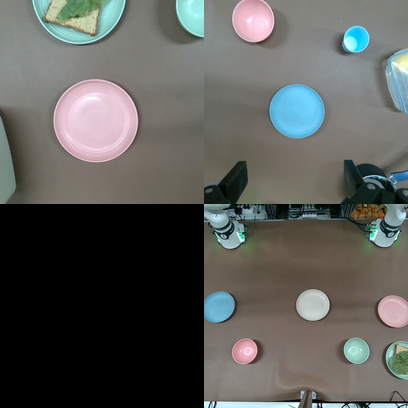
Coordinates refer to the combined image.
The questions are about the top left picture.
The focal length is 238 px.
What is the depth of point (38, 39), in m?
0.537
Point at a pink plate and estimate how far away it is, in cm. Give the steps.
Location: (94, 120)
Endpoints: (53, 120), (138, 120)
Apparent size = 138 - 53 = 85 px
True size ≈ 20.2 cm
Distance = focal length · true size / apparent size = 238 · 20.2 / 85 = 56.6 cm
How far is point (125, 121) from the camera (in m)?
0.572
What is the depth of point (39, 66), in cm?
55.2
